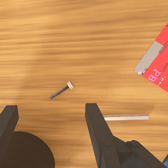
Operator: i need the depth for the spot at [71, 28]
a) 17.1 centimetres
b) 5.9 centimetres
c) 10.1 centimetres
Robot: a)
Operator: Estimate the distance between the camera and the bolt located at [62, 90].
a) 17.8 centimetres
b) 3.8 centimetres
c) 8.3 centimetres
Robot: a)
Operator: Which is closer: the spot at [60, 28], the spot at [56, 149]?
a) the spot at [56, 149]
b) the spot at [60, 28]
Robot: b)
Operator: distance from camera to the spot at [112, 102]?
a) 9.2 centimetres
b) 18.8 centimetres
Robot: b)
